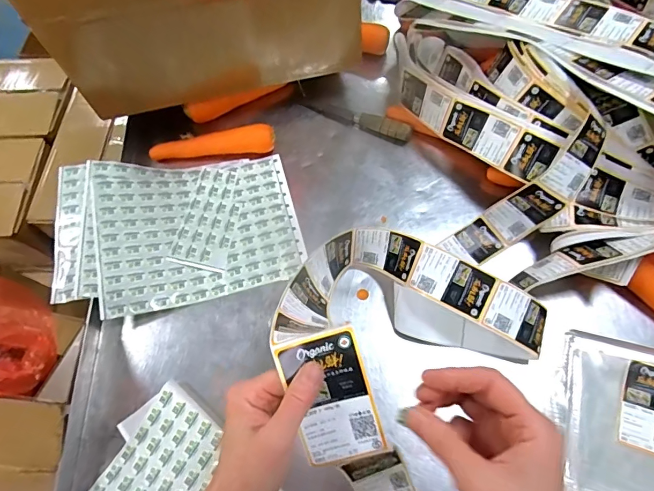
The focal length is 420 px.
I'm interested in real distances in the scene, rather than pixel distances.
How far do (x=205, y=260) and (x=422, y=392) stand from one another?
41.7 cm

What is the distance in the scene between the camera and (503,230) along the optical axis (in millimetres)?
612

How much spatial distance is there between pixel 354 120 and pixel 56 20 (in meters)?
0.418

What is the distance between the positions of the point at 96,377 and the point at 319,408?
1.287 ft

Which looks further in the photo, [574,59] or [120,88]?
[120,88]

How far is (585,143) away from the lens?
0.513 meters

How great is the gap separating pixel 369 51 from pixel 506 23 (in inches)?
8.90

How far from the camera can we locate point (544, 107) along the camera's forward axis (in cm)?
53.9

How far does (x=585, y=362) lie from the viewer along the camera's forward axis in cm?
53.4

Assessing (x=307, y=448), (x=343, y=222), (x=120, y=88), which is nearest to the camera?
(x=307, y=448)

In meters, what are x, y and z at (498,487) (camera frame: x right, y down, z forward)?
(0.099, 0.139, 0.241)

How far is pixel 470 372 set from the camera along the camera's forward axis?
0.906ft

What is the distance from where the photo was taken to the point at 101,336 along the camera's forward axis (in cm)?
58.0

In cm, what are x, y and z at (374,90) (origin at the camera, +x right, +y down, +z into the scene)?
(8.3, -26.9, 72.6)

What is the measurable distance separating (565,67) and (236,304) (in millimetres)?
534

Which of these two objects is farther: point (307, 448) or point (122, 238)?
point (122, 238)

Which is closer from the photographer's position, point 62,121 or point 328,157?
point 328,157

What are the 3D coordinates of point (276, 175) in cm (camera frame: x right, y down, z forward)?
(-8.1, -11.3, 67.2)

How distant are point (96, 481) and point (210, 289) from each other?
26.8 cm

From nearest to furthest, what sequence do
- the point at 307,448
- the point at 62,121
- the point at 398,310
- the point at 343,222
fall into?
the point at 307,448
the point at 398,310
the point at 343,222
the point at 62,121

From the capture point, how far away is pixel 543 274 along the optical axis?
528 mm

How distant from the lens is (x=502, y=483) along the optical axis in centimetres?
24.2

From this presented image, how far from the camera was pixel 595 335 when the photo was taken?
57.0cm
